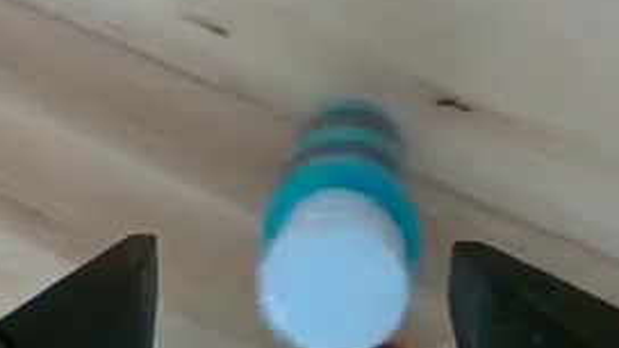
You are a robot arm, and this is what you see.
dist the surface at [347, 5] to the surface at [570, 235] in m? Just the number.
0.097

Say how far the surface at [494, 283] is from the surface at [178, 192]. Use m. Just the number.
0.161

What is the depth value of the surface at [570, 235] in m? Just the number.
0.234

